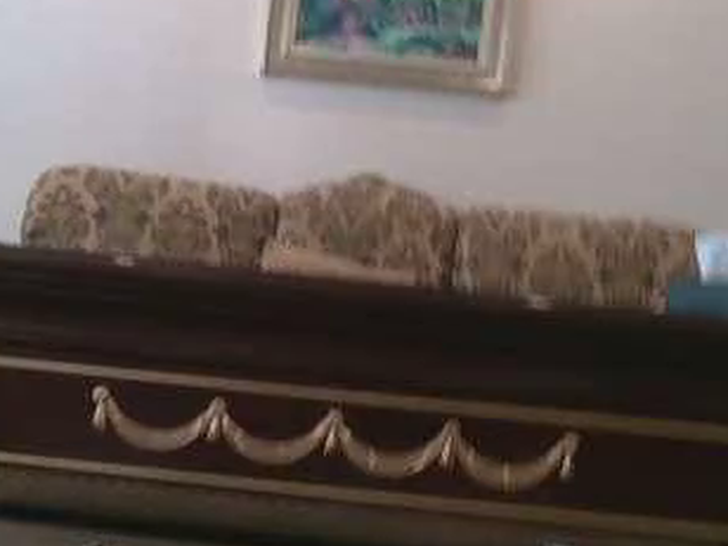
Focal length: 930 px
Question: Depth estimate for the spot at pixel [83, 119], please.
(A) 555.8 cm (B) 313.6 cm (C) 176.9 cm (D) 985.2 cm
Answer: B

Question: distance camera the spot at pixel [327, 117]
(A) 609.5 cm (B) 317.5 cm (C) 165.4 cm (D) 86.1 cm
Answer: B

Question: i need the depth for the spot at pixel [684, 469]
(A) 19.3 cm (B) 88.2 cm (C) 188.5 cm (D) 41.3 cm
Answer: B

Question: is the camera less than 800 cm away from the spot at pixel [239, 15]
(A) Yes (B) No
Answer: A

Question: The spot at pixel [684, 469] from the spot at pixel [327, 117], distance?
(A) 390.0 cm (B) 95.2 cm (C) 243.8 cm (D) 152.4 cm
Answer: C

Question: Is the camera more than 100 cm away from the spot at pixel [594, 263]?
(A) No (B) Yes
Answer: B

